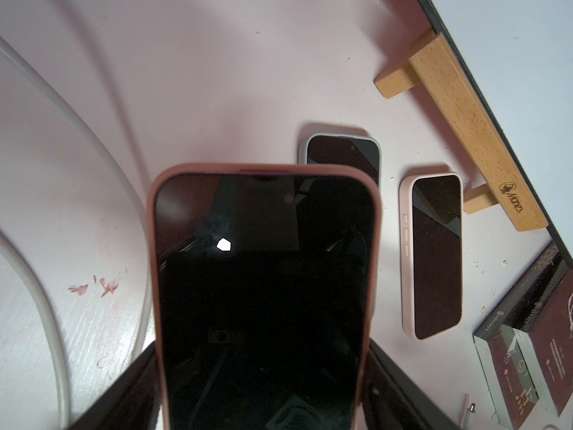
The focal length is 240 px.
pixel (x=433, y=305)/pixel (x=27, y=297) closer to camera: Pixel (x=27, y=297).
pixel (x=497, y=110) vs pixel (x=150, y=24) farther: Pixel (x=497, y=110).
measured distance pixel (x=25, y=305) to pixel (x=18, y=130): 9 centimeters.
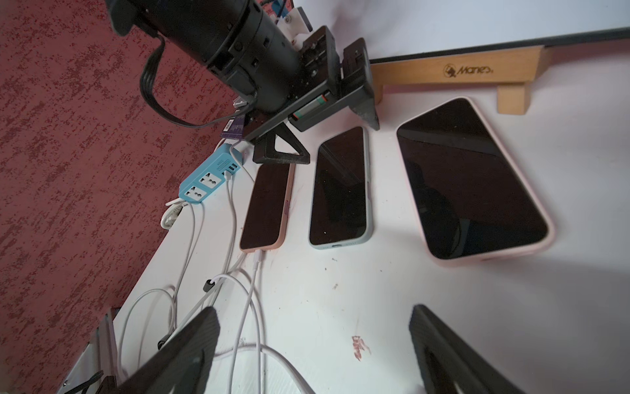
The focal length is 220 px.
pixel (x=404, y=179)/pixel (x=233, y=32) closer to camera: Pixel (x=233, y=32).
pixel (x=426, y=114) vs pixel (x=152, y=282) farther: Pixel (x=152, y=282).
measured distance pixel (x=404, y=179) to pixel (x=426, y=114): 7 centimeters.
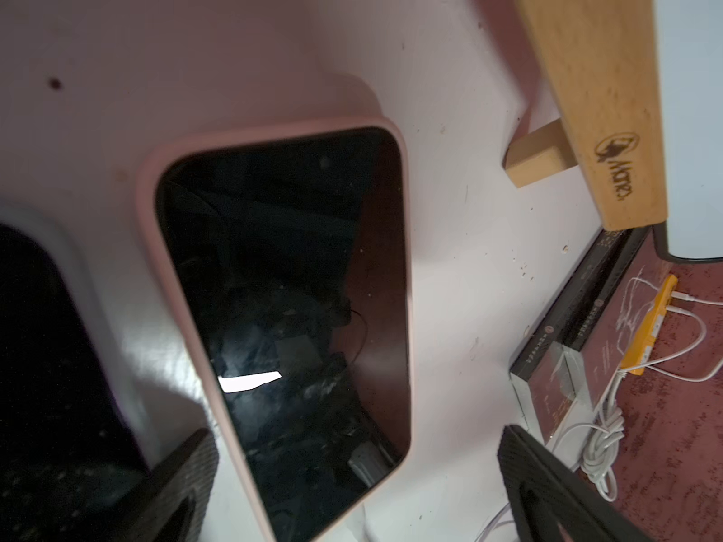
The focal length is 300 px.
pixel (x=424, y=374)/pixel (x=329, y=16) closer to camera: Pixel (x=329, y=16).
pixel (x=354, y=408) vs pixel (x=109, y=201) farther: Pixel (x=354, y=408).
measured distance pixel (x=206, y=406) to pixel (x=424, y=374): 11 centimeters.
